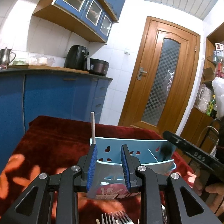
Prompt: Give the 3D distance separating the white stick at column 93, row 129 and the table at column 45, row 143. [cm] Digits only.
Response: 19.9

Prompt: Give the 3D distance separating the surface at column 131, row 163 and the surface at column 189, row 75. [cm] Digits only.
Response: 161.3

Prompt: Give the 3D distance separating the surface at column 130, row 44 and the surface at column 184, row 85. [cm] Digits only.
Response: 93.0

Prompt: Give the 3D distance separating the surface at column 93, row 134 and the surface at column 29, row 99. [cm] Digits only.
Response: 51.5

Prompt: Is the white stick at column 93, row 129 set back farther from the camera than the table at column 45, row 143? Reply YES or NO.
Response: NO

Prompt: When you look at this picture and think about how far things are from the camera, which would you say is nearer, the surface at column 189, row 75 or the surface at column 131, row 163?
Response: surface at column 131, row 163

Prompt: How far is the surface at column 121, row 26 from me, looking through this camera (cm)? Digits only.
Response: 129.0

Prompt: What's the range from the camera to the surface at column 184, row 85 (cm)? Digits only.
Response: 123.6

